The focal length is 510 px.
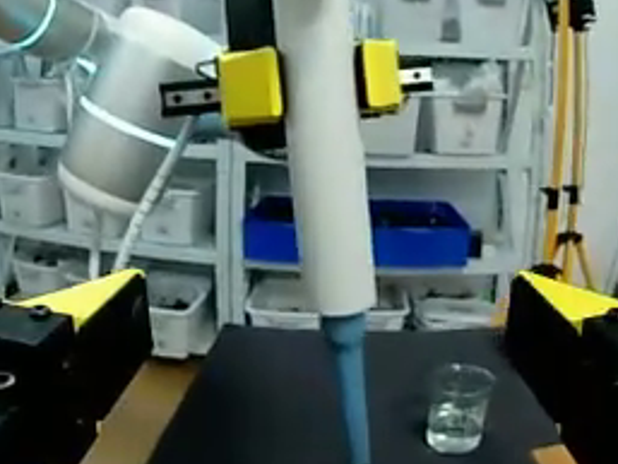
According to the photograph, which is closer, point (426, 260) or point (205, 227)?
point (426, 260)

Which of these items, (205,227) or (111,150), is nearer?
(111,150)

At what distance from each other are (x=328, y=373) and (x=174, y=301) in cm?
159.0

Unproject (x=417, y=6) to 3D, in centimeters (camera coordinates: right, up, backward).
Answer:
(41.1, 84.0, -174.3)

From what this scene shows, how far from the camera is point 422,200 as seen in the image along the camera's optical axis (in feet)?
7.770

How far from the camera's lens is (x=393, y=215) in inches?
89.10

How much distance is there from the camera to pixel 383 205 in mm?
2345

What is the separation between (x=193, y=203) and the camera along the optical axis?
1.990 m

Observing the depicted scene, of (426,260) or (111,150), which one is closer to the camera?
(111,150)

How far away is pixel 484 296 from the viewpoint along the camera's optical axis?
93.22 inches

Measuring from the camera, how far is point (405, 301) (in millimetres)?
2102

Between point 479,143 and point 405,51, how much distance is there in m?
0.445

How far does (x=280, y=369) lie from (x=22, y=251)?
2.235 meters

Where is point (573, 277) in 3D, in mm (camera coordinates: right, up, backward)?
(1338, -301, -2369)

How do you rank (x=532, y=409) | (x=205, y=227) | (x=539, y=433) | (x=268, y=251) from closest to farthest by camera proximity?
1. (x=539, y=433)
2. (x=532, y=409)
3. (x=268, y=251)
4. (x=205, y=227)

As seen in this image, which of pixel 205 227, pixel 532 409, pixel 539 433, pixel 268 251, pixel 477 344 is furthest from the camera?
pixel 205 227

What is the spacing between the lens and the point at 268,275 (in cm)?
224.9

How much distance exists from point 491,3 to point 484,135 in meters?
0.513

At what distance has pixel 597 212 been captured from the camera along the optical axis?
2371 millimetres

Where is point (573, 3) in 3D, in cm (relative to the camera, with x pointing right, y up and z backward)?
(107.7, 86.8, -169.0)

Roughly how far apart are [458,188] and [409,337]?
1.710 m

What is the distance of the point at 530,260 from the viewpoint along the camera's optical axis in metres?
1.910

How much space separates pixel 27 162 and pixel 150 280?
1.020 m
